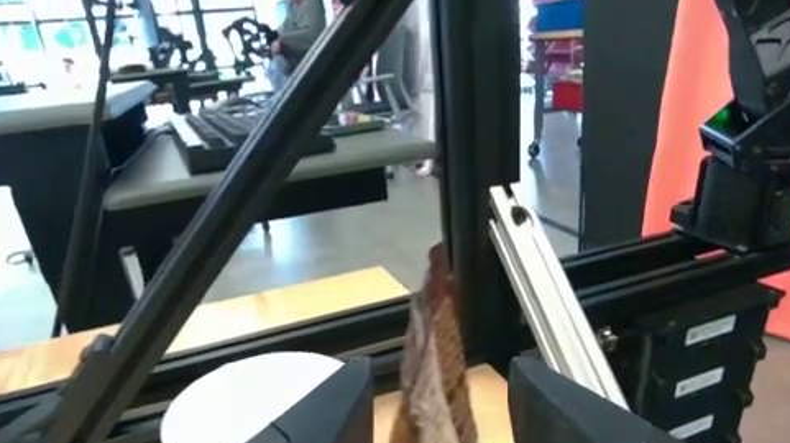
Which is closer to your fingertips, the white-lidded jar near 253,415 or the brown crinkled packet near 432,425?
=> The brown crinkled packet
